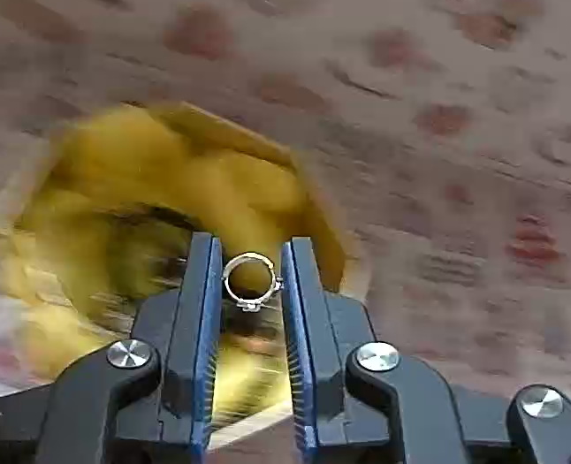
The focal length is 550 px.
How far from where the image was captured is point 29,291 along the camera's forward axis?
152 millimetres

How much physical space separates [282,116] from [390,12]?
0.264 feet

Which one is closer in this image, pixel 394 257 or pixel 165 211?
pixel 165 211

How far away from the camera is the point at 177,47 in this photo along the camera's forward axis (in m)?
0.232

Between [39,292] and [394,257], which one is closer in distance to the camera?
[39,292]

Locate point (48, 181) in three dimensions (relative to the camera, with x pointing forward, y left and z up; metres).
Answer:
(0.178, 0.083, 0.015)

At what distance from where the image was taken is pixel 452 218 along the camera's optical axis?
278mm

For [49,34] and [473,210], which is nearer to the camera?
[49,34]

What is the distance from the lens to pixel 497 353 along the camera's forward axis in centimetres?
24.4

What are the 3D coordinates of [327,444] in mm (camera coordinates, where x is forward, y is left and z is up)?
(75, -6, -31)

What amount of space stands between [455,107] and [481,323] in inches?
4.24

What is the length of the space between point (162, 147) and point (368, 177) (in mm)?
112

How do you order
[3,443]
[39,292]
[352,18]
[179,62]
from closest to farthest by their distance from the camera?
1. [3,443]
2. [39,292]
3. [352,18]
4. [179,62]

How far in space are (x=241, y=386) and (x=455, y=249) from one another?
14.2 centimetres

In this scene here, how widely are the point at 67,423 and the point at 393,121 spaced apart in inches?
9.26

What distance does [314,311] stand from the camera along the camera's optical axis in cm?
10.0

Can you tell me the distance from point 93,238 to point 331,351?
130mm

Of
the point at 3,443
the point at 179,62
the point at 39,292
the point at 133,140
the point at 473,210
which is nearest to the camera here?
the point at 3,443

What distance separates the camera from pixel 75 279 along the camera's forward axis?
0.584 ft

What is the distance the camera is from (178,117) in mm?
206

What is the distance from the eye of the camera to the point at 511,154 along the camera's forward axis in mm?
292

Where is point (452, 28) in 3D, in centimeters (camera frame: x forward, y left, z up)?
(21.3, -7.3, 8.4)

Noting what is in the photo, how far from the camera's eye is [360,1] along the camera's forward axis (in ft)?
0.665
